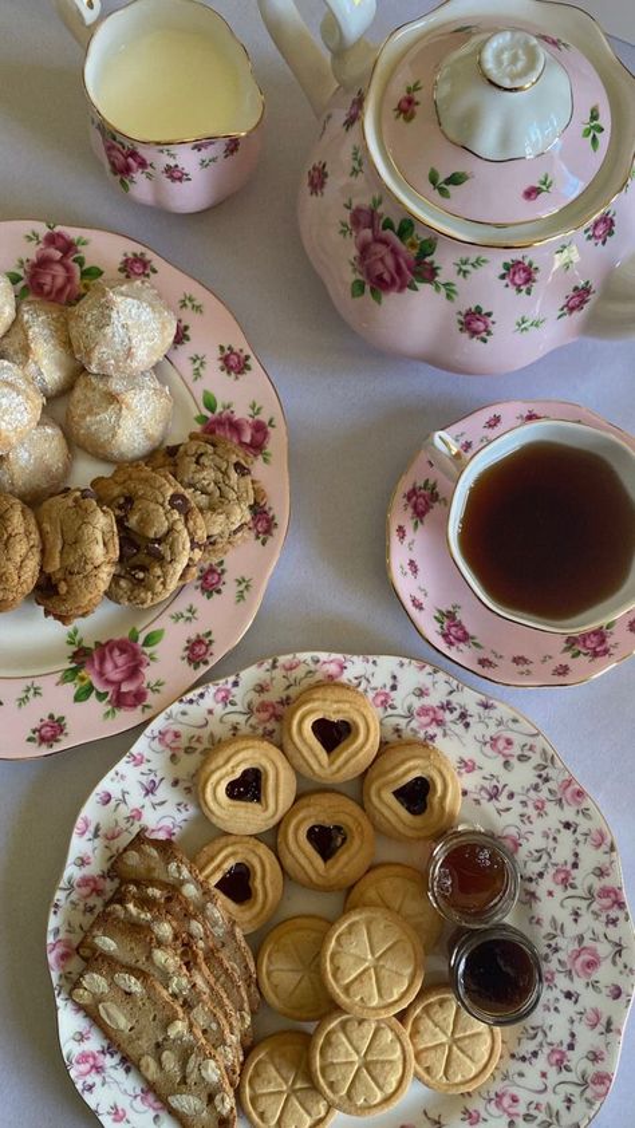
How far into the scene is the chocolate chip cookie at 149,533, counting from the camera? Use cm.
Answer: Approximately 73.1cm
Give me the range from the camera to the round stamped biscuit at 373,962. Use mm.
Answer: Approximately 741mm
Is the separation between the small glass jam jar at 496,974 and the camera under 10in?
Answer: No
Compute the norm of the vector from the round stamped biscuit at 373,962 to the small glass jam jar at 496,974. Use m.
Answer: Approximately 0.059m
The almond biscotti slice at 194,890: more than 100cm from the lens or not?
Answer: No
